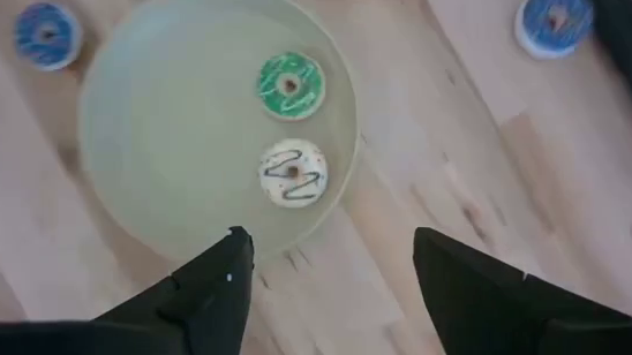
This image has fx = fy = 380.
After swapping the positions of the green donut located at 291,84 and the tiny blue donut located at 47,31 in an editor, which side of the green donut located at 291,84 is the tiny blue donut located at 47,31 on, right or left?
right
If objects are stored in an array ordered by image column, with index 0 at the left, which gets the last index: the tiny blue donut located at 47,31 or the green donut located at 291,84?
the green donut
